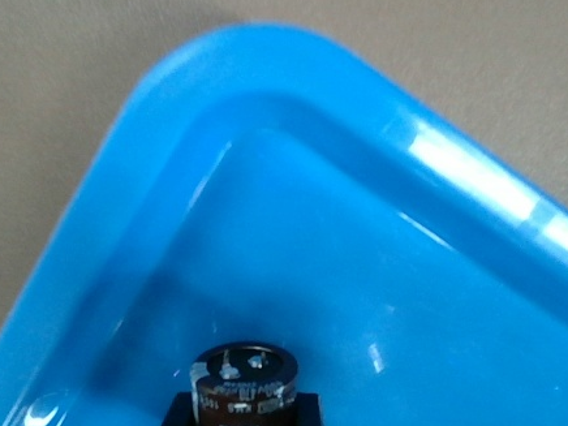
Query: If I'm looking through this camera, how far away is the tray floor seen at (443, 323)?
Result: The camera is 15.6 centimeters from the tray floor seen at (443, 323).
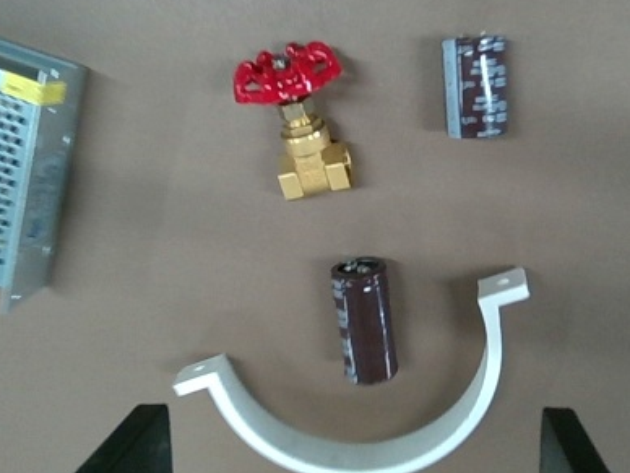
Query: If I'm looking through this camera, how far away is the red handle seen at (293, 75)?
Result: The camera is 27.8 centimeters from the red handle seen at (293, 75).
